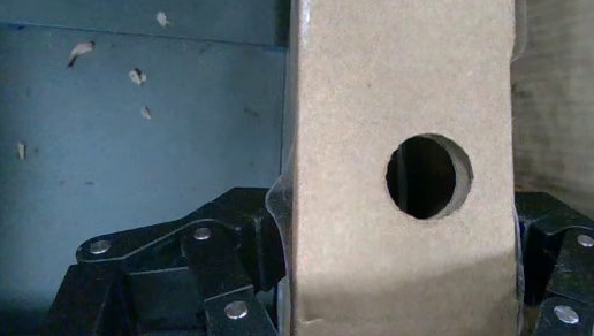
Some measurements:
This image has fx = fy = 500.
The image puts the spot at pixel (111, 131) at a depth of 29.9 cm.
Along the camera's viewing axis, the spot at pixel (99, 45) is 29.1 cm out.
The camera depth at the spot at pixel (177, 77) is 29.7 cm.
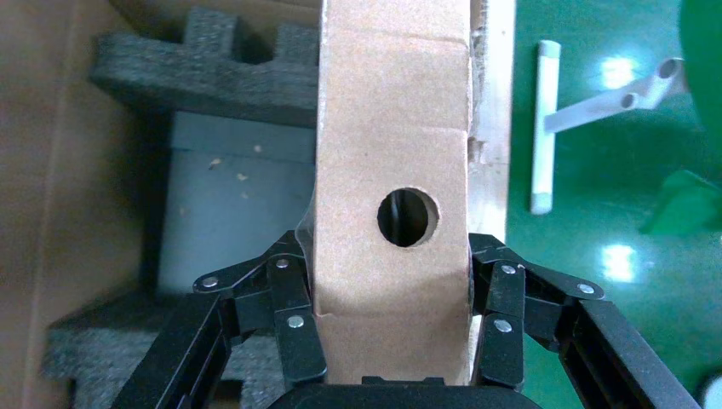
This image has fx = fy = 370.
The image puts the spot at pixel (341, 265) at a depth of 11.5 cm.
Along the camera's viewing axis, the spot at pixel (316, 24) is 36.1 cm out.
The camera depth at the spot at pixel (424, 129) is 12.0 cm.
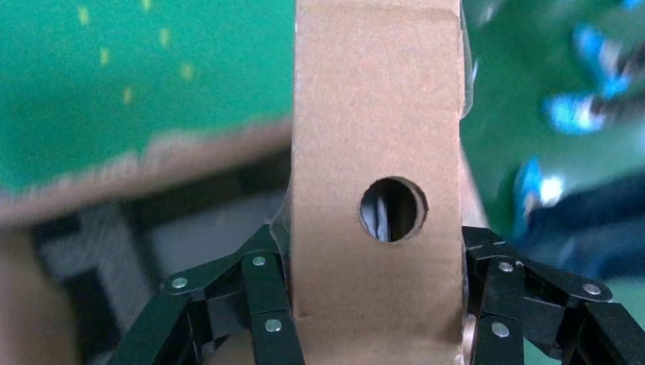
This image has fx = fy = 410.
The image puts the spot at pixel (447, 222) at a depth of 11.8 cm.
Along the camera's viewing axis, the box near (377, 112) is 12.0 cm out.
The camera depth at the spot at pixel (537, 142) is 80.2 cm.
